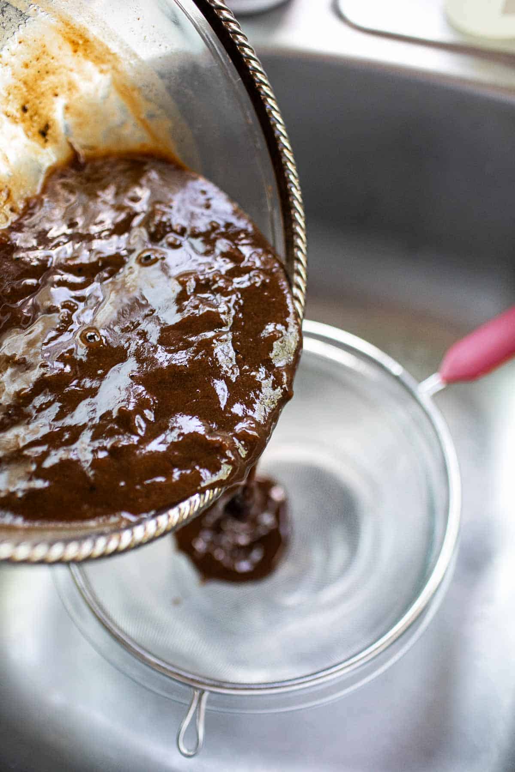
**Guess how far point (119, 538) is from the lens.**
roughly 373 millimetres

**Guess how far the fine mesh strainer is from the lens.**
roughly 545 millimetres

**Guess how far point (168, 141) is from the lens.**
roughly 461 millimetres

